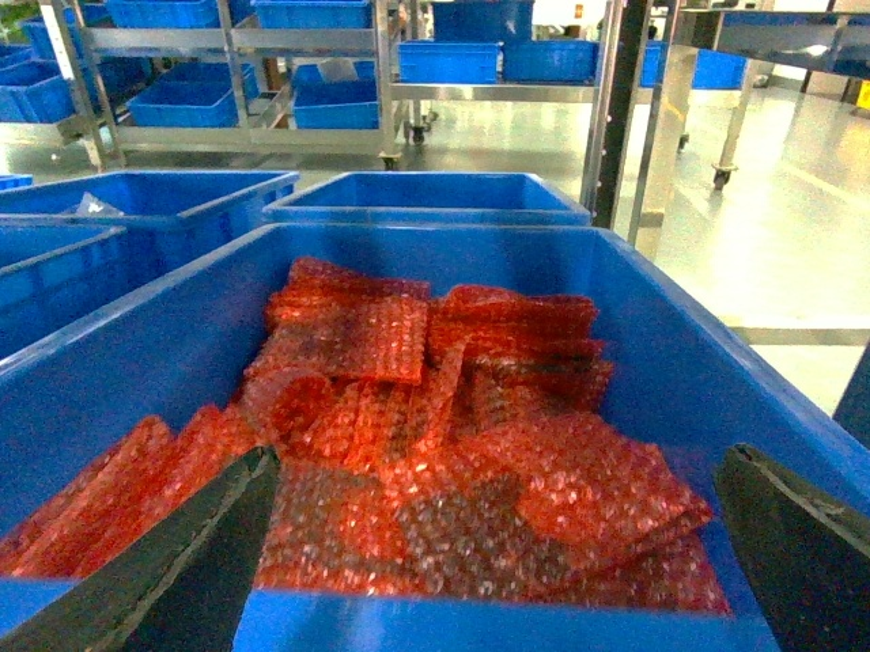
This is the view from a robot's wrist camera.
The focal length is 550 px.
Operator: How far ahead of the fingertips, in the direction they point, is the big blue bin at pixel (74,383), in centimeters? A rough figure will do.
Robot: 14
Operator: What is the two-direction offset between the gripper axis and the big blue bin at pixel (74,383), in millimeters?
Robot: left by 194, down by 85
